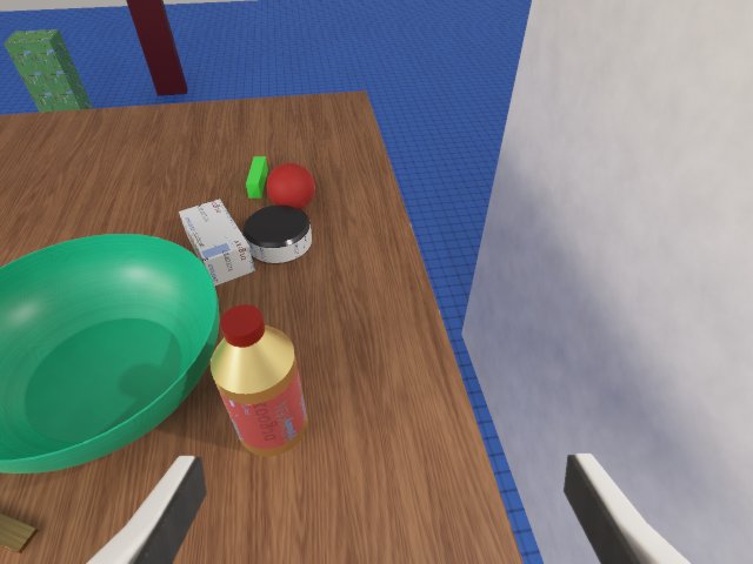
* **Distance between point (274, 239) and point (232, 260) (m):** 0.057 m
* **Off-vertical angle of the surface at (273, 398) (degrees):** 0 degrees
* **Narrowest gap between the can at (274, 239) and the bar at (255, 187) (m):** 0.068 m
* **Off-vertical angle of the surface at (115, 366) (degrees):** 90 degrees
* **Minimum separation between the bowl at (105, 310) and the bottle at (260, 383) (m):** 0.024 m
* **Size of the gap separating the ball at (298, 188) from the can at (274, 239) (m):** 0.007 m
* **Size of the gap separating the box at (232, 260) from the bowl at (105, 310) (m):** 0.029 m
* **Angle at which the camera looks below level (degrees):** 46 degrees
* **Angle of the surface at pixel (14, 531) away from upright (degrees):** 90 degrees
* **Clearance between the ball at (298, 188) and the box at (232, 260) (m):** 0.063 m
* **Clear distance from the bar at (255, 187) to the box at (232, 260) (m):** 0.064 m
